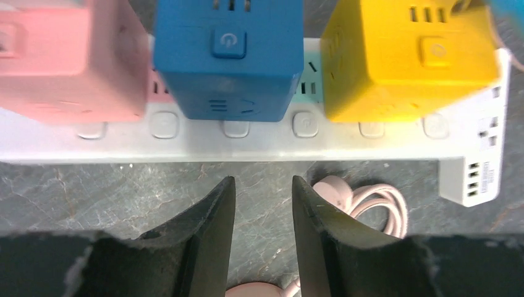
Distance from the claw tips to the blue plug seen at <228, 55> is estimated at 2.9 in.
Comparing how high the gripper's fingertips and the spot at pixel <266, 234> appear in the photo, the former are higher.
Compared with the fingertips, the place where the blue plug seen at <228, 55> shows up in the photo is higher.
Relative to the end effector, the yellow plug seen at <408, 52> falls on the right.
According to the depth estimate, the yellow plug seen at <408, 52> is 4.3 in from the camera.
